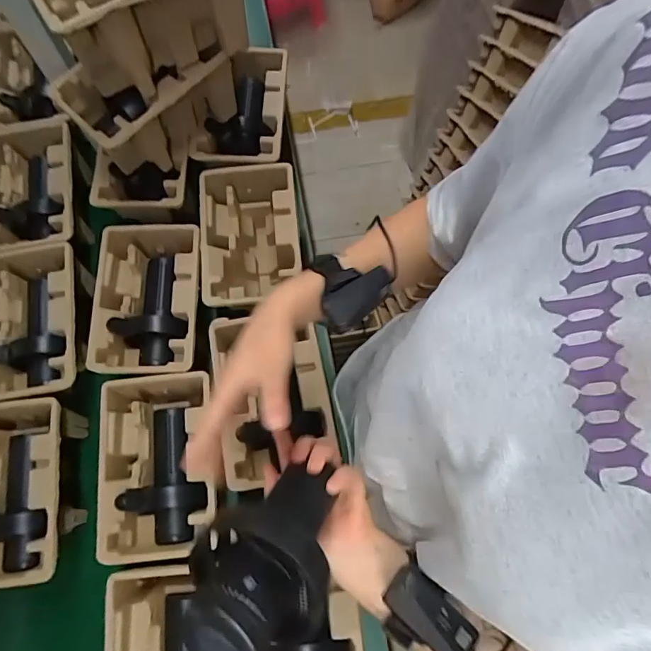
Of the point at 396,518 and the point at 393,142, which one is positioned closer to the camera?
the point at 396,518

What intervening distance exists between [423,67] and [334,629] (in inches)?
57.52

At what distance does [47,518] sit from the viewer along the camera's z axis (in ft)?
1.624

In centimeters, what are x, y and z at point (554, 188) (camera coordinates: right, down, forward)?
(11.4, -6.8, 22.1)

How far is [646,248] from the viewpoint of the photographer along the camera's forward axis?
0.584 ft

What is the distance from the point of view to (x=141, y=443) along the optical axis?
0.534 m

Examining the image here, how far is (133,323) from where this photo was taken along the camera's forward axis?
0.573m

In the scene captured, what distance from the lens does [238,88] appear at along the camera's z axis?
26.97 inches

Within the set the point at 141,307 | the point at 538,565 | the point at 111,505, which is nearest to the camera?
the point at 538,565

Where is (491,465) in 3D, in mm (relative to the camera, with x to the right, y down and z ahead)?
(94, 81, 238)

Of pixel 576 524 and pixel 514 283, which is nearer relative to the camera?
pixel 576 524

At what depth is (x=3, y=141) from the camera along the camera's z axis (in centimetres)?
64.5

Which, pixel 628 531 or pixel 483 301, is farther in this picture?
pixel 483 301

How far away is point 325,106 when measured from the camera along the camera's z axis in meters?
1.806

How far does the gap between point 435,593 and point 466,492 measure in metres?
0.109

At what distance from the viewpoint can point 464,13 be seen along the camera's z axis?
1.185m

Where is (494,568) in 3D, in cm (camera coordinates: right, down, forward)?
(9.1, 13.2, 22.2)

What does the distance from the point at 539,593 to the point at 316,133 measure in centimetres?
170.2

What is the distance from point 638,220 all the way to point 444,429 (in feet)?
0.485

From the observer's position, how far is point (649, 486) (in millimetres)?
166

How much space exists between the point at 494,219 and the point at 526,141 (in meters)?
0.046

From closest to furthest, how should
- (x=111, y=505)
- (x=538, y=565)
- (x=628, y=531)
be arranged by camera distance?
(x=628, y=531) < (x=538, y=565) < (x=111, y=505)

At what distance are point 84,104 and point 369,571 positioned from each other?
2.212 feet
